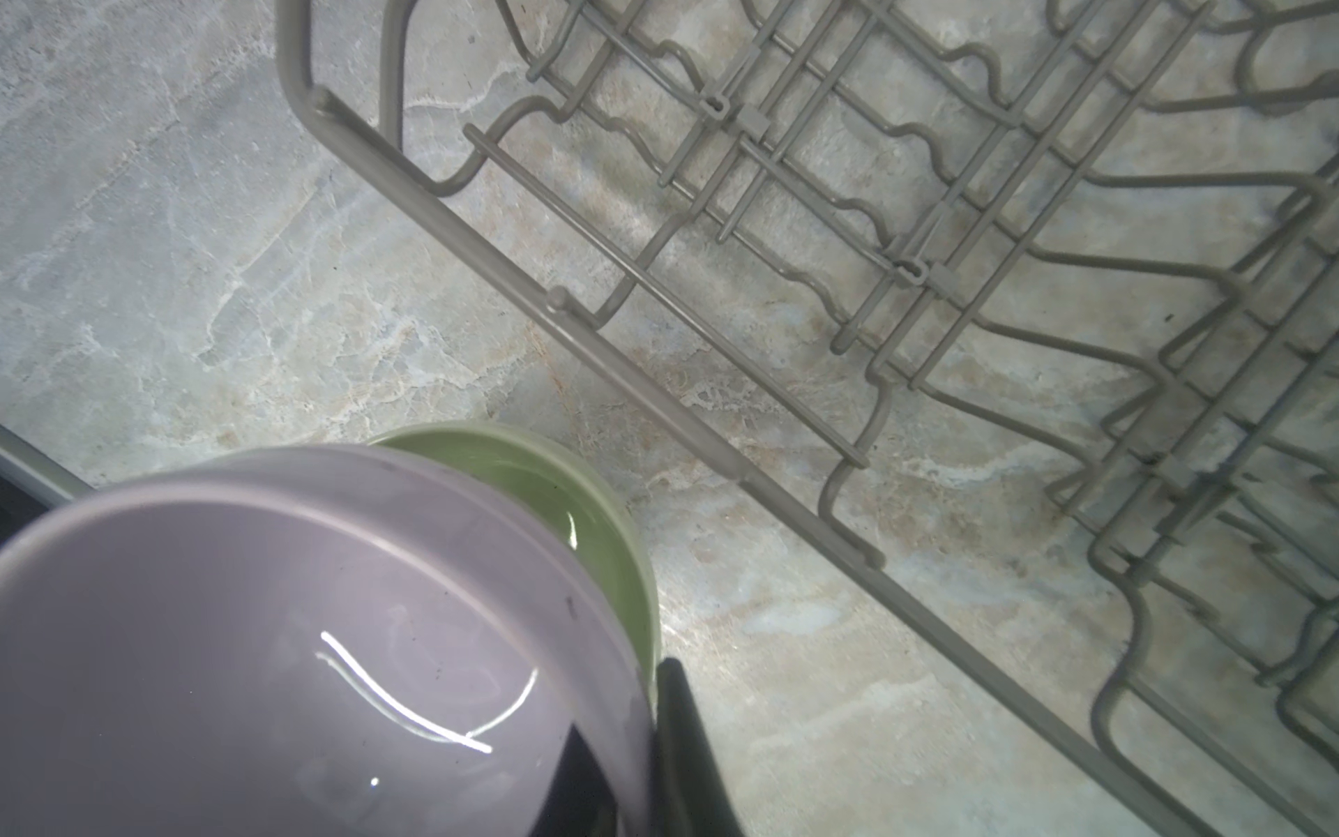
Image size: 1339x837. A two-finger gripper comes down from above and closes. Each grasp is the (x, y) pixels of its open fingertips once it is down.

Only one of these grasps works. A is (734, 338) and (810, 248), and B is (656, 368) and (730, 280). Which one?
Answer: B

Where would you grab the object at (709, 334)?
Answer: [[698, 380], [745, 318]]

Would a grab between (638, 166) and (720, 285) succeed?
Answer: Yes

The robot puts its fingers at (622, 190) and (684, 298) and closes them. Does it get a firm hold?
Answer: No

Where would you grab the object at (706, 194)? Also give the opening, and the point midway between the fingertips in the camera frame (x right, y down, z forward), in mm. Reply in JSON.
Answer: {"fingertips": [[659, 193], [700, 259]], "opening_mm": 27, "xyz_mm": [17, -67, 173]}

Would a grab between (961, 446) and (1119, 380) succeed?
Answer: No

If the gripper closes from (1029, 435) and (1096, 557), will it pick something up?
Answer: No

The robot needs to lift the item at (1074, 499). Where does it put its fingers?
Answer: [[1011, 548], [1121, 448]]

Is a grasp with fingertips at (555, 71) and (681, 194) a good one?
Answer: No

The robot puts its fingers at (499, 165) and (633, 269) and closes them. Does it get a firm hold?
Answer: Yes

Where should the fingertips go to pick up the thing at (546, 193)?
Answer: [[545, 249], [589, 185]]

